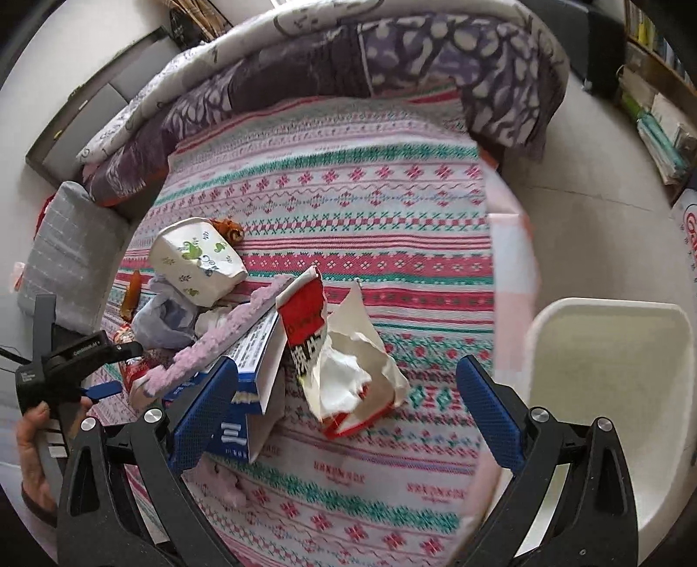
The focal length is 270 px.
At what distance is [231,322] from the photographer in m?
0.189

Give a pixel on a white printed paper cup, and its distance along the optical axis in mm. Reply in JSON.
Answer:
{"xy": [196, 262], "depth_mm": 205}

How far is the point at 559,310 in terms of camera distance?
15.0 centimetres

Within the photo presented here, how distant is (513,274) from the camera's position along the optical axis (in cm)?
17.4

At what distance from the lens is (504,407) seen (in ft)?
0.231

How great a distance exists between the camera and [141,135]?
0.542m

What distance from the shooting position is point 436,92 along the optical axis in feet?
0.963

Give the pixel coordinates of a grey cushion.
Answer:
(65, 262)

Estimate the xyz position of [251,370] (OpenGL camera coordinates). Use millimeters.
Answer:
(-63, -55, -160)

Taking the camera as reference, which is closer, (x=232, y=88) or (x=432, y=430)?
(x=432, y=430)

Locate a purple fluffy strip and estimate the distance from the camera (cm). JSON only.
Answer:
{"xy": [227, 336], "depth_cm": 18.1}

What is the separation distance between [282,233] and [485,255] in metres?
0.188

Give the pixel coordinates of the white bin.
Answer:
(610, 393)

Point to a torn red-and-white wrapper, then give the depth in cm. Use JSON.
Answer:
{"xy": [344, 362], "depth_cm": 14.6}

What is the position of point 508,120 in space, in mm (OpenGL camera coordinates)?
(213, 219, -261)

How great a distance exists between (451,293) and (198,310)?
226 millimetres

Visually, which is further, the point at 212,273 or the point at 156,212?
the point at 156,212

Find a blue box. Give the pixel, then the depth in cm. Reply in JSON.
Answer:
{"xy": [244, 393], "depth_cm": 15.3}

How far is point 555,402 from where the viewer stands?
0.140 metres

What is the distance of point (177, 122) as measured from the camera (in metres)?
0.454

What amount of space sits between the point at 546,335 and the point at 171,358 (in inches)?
14.53

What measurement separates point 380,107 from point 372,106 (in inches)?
0.52

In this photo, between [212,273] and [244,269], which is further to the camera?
[244,269]
